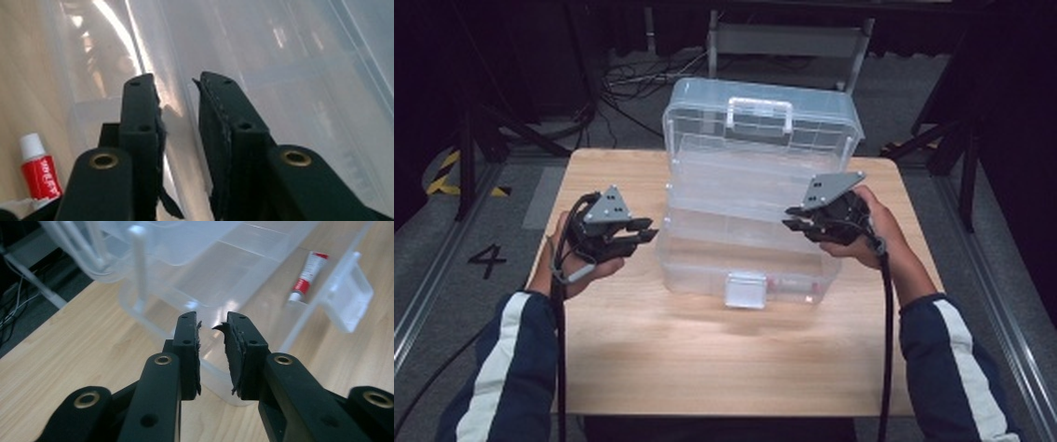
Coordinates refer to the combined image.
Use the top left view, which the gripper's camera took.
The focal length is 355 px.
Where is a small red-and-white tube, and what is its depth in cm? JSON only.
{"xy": [41, 176], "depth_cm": 22.7}
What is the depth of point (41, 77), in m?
0.279
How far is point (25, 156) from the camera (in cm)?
23.3
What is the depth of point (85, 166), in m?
0.068
